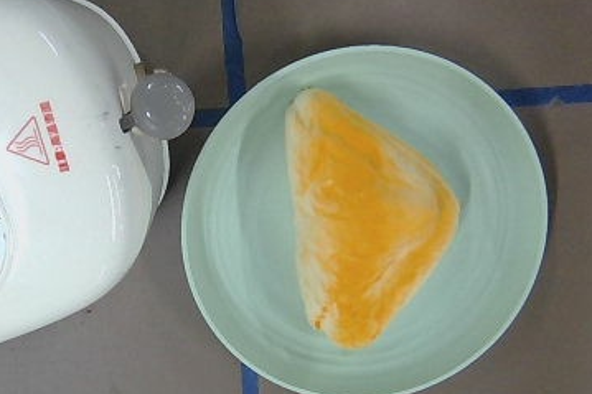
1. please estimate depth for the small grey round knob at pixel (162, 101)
28.0 centimeters
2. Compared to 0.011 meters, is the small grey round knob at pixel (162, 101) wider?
yes
